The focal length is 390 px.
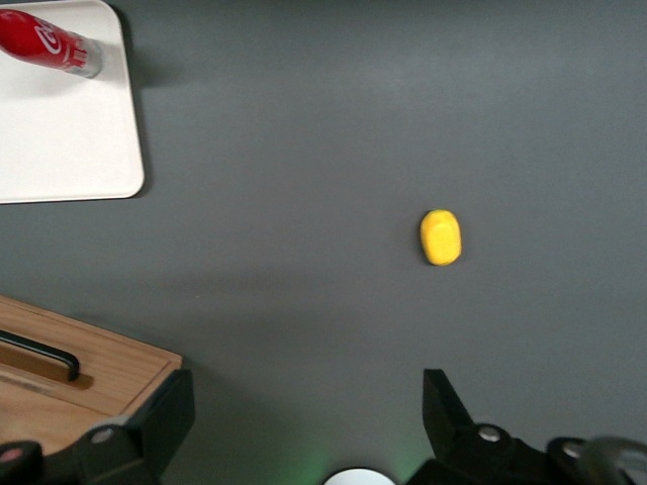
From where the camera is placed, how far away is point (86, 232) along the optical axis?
594 millimetres

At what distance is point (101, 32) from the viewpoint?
0.523 m

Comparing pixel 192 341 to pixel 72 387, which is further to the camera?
pixel 192 341

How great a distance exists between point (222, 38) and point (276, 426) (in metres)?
0.612

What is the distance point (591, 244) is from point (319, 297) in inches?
16.27

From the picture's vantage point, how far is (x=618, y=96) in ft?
1.710

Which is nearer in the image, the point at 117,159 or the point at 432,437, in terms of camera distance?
the point at 432,437

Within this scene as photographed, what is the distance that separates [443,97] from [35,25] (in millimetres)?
490

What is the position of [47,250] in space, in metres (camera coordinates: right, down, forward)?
(-0.439, 0.011, 0.603)

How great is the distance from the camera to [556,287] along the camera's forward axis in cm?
59.0

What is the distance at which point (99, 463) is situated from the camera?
0.085m

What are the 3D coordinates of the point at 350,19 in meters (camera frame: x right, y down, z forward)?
(0.029, -0.294, 0.509)

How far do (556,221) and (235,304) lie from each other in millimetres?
500

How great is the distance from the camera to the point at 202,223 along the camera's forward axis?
584mm

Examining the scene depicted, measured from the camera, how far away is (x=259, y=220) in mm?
580

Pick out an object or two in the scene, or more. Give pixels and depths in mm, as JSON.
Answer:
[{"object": "tray", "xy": [71, 140], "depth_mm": 559}]

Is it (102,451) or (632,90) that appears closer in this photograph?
(102,451)

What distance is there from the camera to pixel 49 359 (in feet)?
1.740
